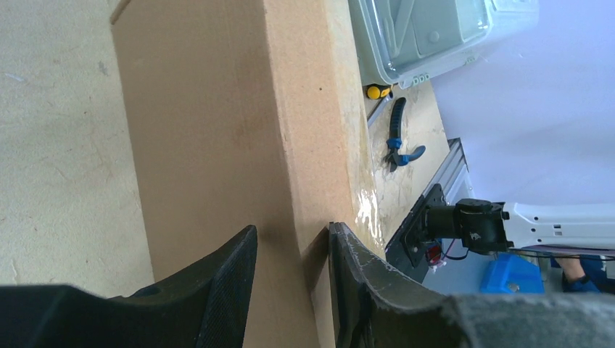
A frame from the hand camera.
more remote of pixel (167, 166) and pixel (445, 165):
Pixel (445, 165)
more remote of pixel (104, 82) and pixel (175, 211):
Pixel (104, 82)
more remote of pixel (78, 132) and pixel (352, 61):
Pixel (78, 132)
